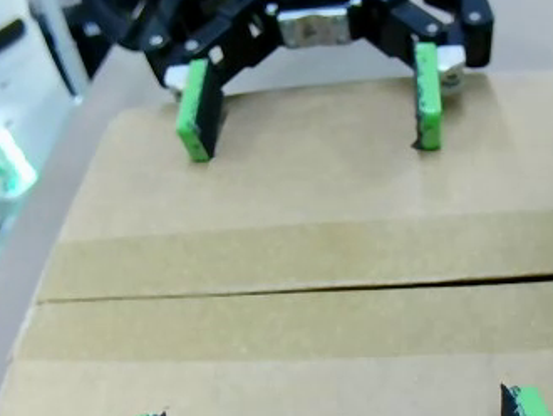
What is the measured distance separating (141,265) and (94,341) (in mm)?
34

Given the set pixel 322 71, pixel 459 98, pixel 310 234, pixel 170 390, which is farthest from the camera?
pixel 322 71

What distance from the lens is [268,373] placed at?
0.169m

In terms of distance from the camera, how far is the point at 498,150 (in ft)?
0.736

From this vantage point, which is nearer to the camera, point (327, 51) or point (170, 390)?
point (170, 390)

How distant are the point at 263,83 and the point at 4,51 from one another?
29.4 cm

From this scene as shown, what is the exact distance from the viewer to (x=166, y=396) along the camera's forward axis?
6.62 inches

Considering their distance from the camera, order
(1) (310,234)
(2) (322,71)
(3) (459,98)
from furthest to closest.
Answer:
1. (2) (322,71)
2. (3) (459,98)
3. (1) (310,234)

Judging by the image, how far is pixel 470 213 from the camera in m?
0.202

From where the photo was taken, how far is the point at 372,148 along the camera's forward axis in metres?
0.236

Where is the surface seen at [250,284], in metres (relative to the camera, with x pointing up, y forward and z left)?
(-0.024, 0.195, 0.008)

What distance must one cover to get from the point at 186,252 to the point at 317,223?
0.152ft

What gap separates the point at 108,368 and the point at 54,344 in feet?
0.081

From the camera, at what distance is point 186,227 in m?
0.221

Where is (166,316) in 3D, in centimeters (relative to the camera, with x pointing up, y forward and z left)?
(-3.4, 19.2, 3.5)

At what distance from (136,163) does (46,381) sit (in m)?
0.107

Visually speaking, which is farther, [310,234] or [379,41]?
[379,41]

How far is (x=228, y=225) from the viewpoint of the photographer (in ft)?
0.713

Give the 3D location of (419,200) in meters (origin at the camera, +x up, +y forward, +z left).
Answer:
(0.003, 0.211, -0.050)

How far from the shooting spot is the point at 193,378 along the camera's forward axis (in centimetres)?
17.1

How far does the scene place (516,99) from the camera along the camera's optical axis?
0.808 feet

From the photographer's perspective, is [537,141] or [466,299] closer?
[466,299]

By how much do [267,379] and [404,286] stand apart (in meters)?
0.052
